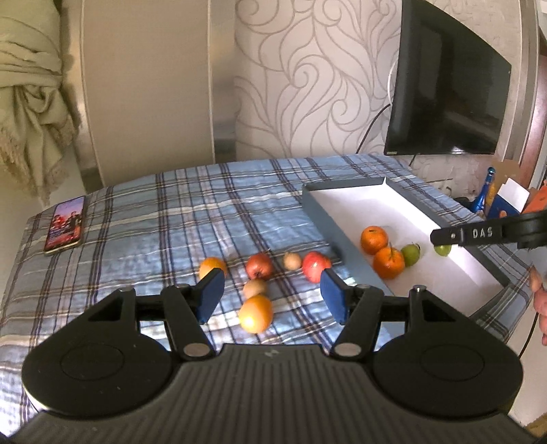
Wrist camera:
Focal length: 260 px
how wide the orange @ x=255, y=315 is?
Around 1.2 inches, I'd say.
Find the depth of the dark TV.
Estimated at 25.1 inches.
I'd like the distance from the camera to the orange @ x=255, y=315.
About 8.6 inches from the camera.
